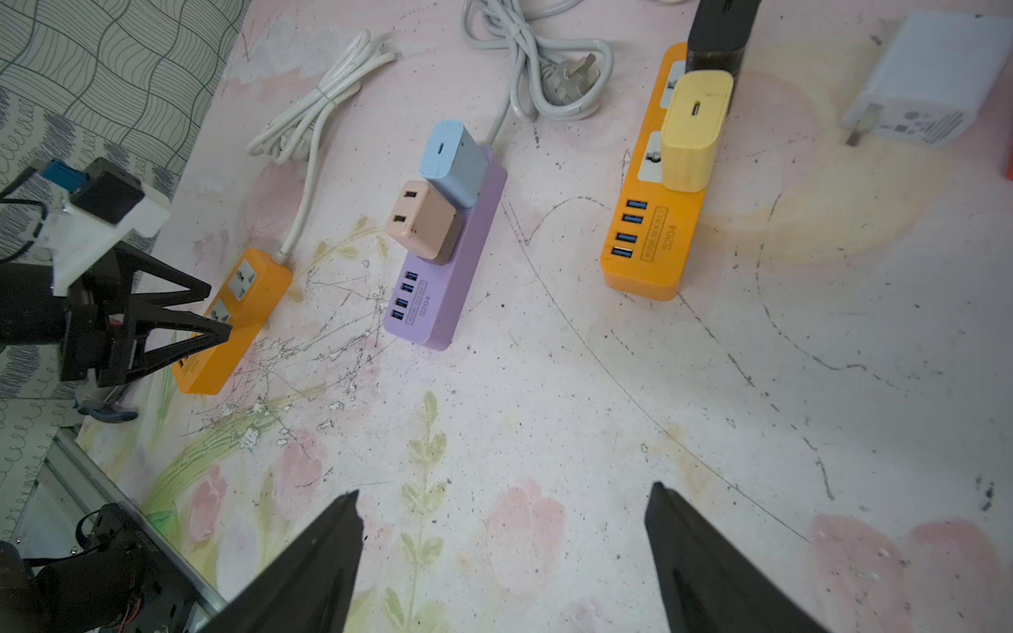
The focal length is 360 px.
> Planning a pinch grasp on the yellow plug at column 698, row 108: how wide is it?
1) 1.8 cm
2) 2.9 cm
2
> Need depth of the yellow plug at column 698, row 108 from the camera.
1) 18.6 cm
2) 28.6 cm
1
